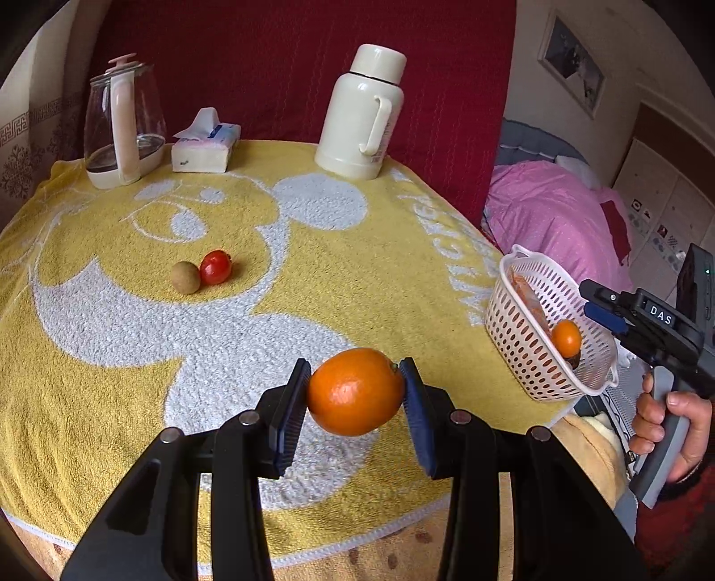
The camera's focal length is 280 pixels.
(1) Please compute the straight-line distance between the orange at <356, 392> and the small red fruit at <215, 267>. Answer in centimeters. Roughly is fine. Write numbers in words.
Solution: seventeen centimetres
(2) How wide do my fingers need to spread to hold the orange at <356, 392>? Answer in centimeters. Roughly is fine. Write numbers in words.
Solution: four centimetres
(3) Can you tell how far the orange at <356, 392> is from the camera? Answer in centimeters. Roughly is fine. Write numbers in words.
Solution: nine centimetres
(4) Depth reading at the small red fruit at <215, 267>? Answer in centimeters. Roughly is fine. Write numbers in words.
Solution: twenty-one centimetres
